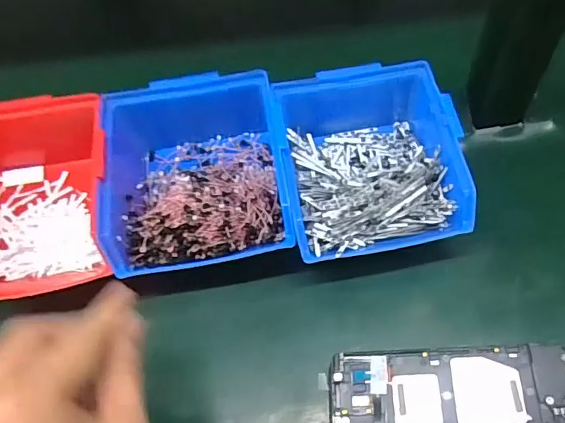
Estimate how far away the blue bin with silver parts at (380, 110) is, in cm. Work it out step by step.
Opposite edges: (359, 66), (393, 250)
Physical span ≈ 14.3 cm
Span in the image = √((393 − 359)² + (250 − 66)²) = 187 px
Focal length ≈ 470 px
Distance = focal length × physical span ÷ span in the image = 470 × 14.3 ÷ 187 = 35.9 cm
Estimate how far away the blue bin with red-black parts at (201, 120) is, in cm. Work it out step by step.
Opposite edges: (96, 217), (285, 184)
Physical span ≈ 14.1 cm
Span in the image = √((285 − 96)² + (217 − 184)²) = 192 px
Distance = focal length × physical span ÷ span in the image = 470 × 14.1 ÷ 192 = 34.5 cm
